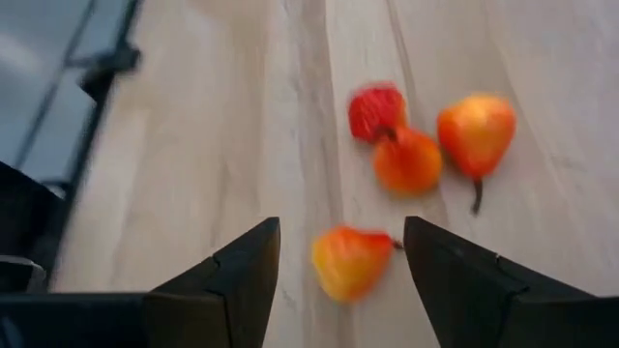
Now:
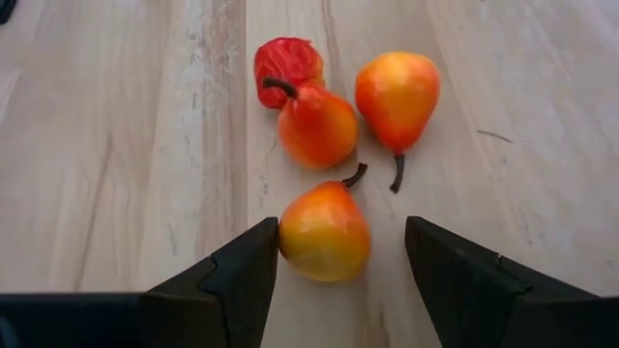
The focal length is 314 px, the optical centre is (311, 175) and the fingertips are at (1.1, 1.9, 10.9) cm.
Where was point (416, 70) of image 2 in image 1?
[493, 113]
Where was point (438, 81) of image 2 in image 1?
[514, 120]
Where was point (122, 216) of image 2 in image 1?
[240, 229]
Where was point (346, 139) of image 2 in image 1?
[432, 172]
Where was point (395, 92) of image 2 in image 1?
[474, 131]
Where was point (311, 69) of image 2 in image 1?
[398, 110]
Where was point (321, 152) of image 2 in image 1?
[411, 182]
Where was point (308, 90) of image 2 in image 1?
[403, 133]
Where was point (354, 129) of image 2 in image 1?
[439, 161]
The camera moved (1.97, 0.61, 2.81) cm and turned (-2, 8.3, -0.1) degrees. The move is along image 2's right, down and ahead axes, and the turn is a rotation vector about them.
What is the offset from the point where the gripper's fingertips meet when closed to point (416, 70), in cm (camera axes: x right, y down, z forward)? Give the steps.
Match in image 1: (493, 113)
Lens distortion: small
With the camera's turn undone = (493, 113) rotated by (2, -8.3, 0.1) degrees = (438, 106)
Shift in y = 106 − 70 = 36 px
Pixels from centre = 106 − 175 = -69 px
Depth = (focal length × move down − pixels from centre × move ahead) ÷ shift = (314 × 0.61 − (-69) × 2.81) ÷ 36 = (191.54 − (-193.89)) ÷ 36 = 385.43 ÷ 36 = 10.7 cm
Right of the camera = (x − centre x) × depth ÷ focal length = (416 − 311) × 10.7 ÷ 314 = 3.6 cm
Down from the camera = (y − centre y) × depth ÷ focal length = (70 − 175) × 10.7 ÷ 314 = -3.6 cm
Offset = (right, down, depth) − fingertips = (3.6, -3.6, 10.7) − (1.1, 1.9, 10.9) = (2.5, -5.5, -0.2) cm
If I closed now, would that point be between the fingertips? no
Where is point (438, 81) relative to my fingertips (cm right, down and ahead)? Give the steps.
Match in image 1: (514, 120)
Lens distortion: small
With the camera's turn undone = (514, 120) rotated by (2, -8.3, 0.1) degrees = (456, 114)
Shift in y = 114 − 81 = 33 px
Pixels from centre = 114 − 175 = -61 px
Depth = (focal length × move down − pixels from centre × move ahead) ÷ shift = (314 × 0.61 − (-61) × 2.81) ÷ 33 = (191.54 − (-171.41)) ÷ 33 = 362.95 ÷ 33 = 11.0 cm
Right of the camera = (x − centre x) × depth ÷ focal length = (438 − 311) × 11.0 ÷ 314 = 4.4 cm
Down from the camera = (y − centre y) × depth ÷ focal length = (81 − 175) × 11.0 ÷ 314 = -3.3 cm
Offset = (right, down, depth) − fingertips = (4.4, -3.3, 11.0) − (1.1, 1.9, 10.9) = (3.3, -5.2, 0.1) cm
If I closed now, would that point be between the fingertips? no
